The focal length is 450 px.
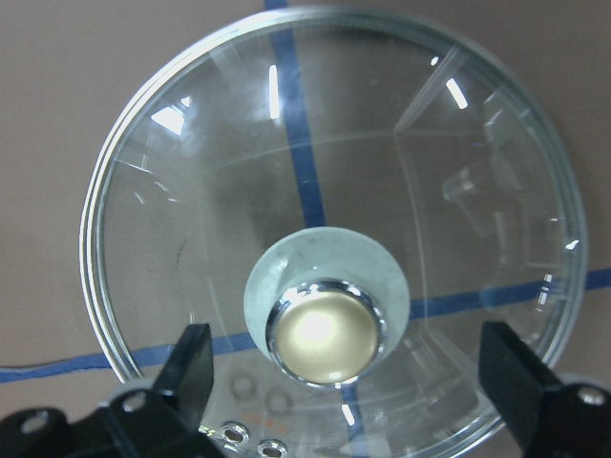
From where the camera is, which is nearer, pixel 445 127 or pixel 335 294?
pixel 335 294

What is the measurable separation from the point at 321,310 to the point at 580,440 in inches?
3.40

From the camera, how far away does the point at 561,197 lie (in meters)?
0.206

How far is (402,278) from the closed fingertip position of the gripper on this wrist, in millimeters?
38

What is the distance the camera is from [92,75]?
199mm

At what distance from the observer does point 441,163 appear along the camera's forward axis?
0.204 meters

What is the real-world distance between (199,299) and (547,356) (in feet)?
0.586

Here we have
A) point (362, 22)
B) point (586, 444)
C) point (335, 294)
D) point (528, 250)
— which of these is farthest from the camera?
point (528, 250)

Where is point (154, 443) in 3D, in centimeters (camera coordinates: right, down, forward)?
(-2.9, 3.9, 8.1)

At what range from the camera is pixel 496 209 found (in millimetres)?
209

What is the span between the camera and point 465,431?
239 mm

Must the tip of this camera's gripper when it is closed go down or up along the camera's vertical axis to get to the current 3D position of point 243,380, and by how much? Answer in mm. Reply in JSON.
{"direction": "down", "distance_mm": 42}

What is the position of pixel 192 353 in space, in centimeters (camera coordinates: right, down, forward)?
(-3.3, 3.5, 12.2)

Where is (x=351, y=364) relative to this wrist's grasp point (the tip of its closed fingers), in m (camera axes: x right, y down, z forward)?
(0.002, 0.010, -0.001)

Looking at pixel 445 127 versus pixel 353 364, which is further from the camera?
pixel 445 127

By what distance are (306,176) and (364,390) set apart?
0.117 meters

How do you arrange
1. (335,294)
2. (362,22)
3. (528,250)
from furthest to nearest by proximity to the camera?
(528,250) → (362,22) → (335,294)

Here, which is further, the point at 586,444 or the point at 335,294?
the point at 335,294

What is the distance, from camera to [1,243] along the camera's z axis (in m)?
0.221

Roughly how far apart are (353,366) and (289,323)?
0.028 meters

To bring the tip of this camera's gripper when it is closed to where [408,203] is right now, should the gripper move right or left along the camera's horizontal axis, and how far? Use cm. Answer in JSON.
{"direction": "right", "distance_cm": 3.3}

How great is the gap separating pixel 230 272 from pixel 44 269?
94mm

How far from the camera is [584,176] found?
20.5 centimetres

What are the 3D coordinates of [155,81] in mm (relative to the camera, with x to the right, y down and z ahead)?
(-70, -64, 197)

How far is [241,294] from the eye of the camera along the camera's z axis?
223 millimetres

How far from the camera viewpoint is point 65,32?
0.641ft

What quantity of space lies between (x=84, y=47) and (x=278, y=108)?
0.293 feet
